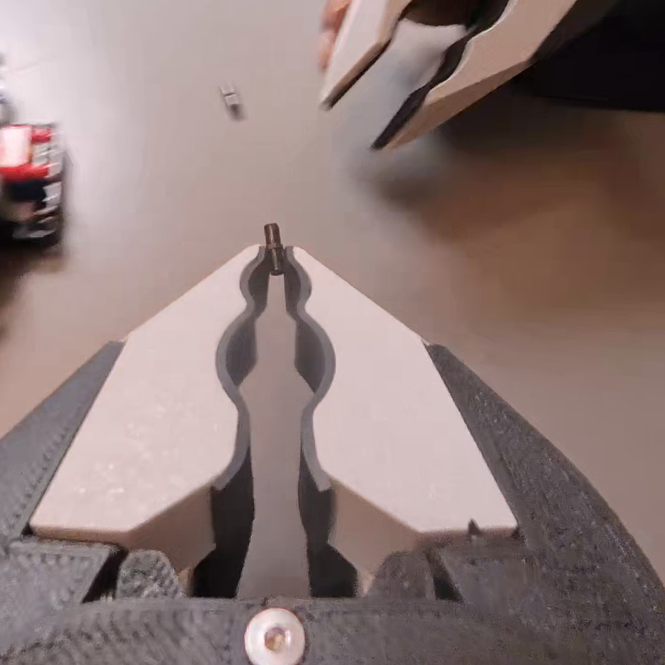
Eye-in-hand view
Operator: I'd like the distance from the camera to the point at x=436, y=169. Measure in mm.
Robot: 261 mm
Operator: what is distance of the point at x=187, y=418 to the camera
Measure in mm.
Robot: 79 mm
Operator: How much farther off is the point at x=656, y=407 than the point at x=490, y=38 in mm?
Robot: 61 mm
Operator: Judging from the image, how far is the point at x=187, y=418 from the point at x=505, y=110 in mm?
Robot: 286 mm
